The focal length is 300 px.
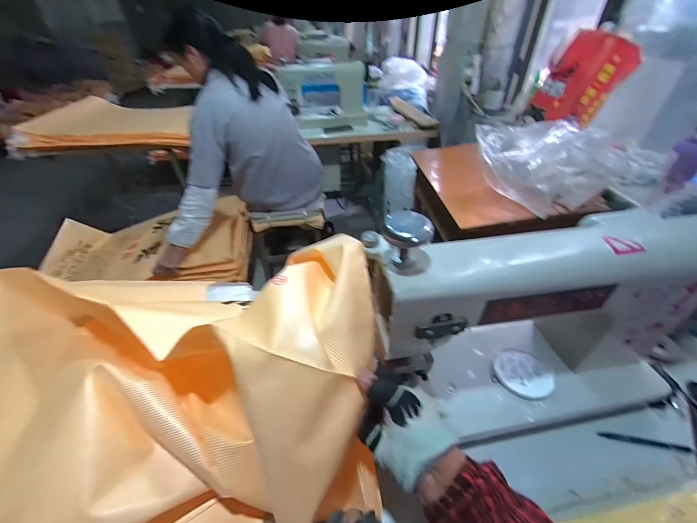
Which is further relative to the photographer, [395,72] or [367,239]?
[395,72]

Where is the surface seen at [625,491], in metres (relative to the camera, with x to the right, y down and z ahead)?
(0.389, 0.323, 0.423)

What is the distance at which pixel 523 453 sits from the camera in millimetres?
455

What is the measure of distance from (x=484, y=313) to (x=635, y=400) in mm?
379

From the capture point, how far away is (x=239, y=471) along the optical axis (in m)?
0.356

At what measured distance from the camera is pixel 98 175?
1833 mm

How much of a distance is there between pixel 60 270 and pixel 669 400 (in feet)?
7.086

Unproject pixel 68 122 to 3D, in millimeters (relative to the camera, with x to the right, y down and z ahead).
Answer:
(-1438, -710, 1546)

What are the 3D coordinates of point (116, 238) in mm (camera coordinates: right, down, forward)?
(-1281, -126, 1663)

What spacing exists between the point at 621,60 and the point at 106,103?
231.4cm

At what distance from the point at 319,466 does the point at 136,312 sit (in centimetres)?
29.9

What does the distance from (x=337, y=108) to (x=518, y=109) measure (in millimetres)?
949

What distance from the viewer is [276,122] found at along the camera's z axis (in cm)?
113.4

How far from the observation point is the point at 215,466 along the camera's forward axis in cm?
34.9

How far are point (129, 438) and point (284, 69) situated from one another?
5.772ft

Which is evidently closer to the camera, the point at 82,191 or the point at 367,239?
the point at 367,239

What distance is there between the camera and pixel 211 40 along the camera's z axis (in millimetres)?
1031

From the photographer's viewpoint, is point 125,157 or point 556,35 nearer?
point 556,35

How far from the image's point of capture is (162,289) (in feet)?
2.108

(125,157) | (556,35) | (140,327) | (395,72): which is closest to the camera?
(140,327)

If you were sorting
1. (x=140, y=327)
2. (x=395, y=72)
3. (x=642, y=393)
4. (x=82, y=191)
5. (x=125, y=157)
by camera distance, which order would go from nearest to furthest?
(x=140, y=327) → (x=642, y=393) → (x=82, y=191) → (x=125, y=157) → (x=395, y=72)

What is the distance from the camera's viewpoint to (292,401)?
29.1 centimetres

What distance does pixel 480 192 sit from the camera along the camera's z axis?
3.216ft
